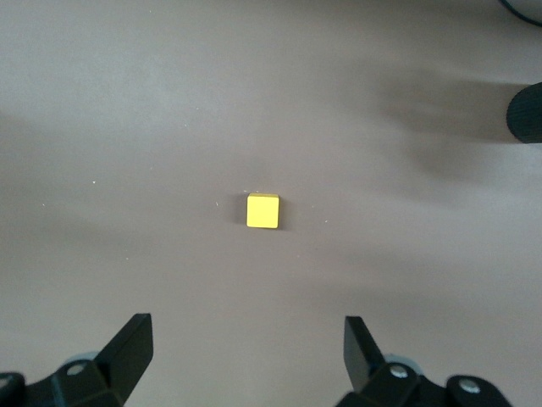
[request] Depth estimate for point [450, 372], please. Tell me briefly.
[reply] Approximately 61.4 centimetres.
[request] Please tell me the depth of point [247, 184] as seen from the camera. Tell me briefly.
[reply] I'd estimate 57.0 centimetres.
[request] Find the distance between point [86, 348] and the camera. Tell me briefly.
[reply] Point [86, 348] sits about 62.0 centimetres away.
